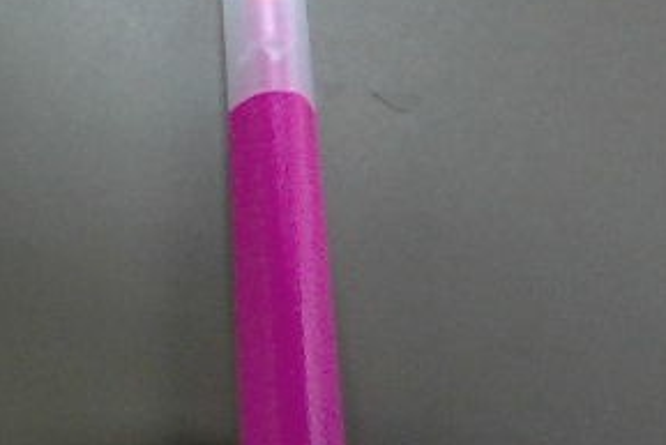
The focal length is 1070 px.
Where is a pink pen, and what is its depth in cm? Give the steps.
Location: (289, 372)
Opposite edges: (239, 336), (333, 328)
Span in the image = sqrt((333 - 239)^2 + (336 - 328)^2) = 94 px
Physical span: about 1.4 cm
Depth = focal length * physical span / span in the image = 1070 * 1.4 / 94 = 15.9 cm
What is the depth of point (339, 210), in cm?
18.9
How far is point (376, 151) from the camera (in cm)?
19.4
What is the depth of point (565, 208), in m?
0.19
